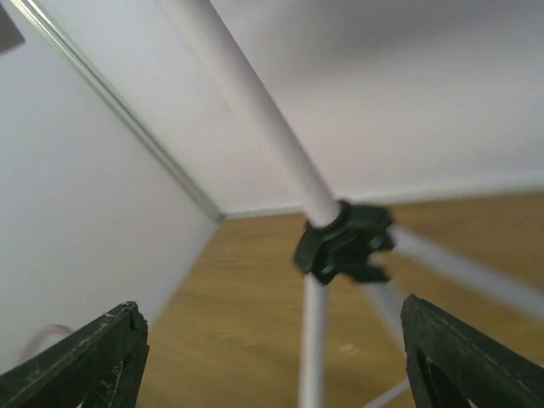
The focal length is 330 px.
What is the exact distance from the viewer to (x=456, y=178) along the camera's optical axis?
51.0cm

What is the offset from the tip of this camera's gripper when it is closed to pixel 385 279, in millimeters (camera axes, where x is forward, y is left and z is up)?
(81, -59, -6)

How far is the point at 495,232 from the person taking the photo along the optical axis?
16.39 inches

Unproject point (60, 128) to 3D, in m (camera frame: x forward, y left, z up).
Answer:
(0.663, 0.428, 0.154)

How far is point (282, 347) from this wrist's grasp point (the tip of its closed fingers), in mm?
417

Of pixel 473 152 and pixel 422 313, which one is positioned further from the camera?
pixel 473 152

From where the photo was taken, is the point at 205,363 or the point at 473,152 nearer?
the point at 473,152

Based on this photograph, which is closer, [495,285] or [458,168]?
[495,285]

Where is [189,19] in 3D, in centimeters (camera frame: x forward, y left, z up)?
(12.8, 3.2, 7.2)

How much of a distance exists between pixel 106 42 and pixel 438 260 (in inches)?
27.29

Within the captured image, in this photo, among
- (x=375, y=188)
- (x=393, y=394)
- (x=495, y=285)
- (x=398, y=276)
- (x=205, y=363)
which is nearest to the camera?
(x=495, y=285)

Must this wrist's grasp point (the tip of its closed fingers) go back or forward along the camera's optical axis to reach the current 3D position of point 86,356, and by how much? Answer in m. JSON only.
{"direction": "back", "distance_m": 0.031}

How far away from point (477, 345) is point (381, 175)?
0.53 meters

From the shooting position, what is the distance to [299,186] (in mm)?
172

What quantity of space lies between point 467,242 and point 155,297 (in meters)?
0.65

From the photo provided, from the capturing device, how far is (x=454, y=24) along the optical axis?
364mm

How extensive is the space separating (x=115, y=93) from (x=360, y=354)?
70.3 centimetres

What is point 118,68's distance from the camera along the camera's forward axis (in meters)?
0.67

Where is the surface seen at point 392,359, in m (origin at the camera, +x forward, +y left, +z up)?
(0.378, -0.136, -0.176)

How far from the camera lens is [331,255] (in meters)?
0.18

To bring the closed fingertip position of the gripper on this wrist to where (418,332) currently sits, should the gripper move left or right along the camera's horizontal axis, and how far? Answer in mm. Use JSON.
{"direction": "right", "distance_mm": 35}

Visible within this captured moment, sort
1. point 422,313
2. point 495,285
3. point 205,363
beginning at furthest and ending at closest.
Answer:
point 205,363 > point 495,285 > point 422,313

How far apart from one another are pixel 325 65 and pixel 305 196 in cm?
35.7

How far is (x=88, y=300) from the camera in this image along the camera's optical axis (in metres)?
0.67

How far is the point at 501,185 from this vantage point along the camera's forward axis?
1.515ft

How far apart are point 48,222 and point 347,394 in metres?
0.60

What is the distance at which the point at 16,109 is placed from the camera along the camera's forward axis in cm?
61.3
